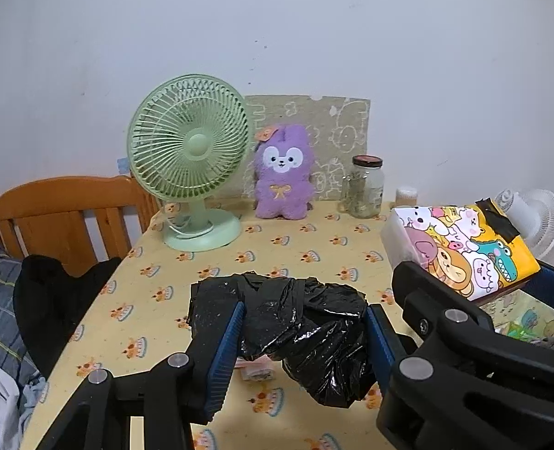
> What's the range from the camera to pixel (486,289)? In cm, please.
8.9
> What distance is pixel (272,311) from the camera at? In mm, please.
110
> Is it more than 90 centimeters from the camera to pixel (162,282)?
no
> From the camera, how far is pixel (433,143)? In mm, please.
679
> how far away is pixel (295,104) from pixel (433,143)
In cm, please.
39.5
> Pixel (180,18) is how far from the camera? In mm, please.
538
